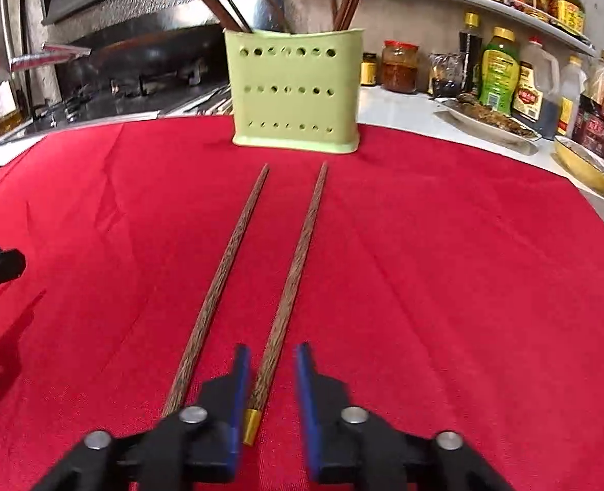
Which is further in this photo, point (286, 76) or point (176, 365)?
point (286, 76)

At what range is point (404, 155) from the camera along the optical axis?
334 mm

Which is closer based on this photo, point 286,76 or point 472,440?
point 472,440

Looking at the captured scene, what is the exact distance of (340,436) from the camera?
0.228 feet

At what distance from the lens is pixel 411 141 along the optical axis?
37.3 centimetres

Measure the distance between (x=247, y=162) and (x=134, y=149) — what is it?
17.4cm

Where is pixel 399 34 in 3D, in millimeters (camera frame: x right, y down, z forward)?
(262, -546, 649)

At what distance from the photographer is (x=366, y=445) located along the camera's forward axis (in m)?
0.063

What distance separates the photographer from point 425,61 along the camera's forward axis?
675mm

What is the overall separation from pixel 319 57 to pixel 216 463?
31.4 cm

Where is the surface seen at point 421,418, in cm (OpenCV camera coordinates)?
(5.5, 7.4, 11.6)

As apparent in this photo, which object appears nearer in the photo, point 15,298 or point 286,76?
point 15,298

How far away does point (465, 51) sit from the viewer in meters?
0.594

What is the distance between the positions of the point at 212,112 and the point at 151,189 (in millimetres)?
270

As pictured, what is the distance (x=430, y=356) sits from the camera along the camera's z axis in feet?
0.465

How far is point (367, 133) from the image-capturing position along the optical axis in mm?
384

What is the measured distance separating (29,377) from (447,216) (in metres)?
0.313

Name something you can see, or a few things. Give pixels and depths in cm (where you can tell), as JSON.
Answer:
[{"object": "green holder", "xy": [296, 90], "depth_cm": 29.4}, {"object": "red cloth", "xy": [472, 310], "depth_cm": 16.5}, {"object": "gold cap", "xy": [251, 425]}]
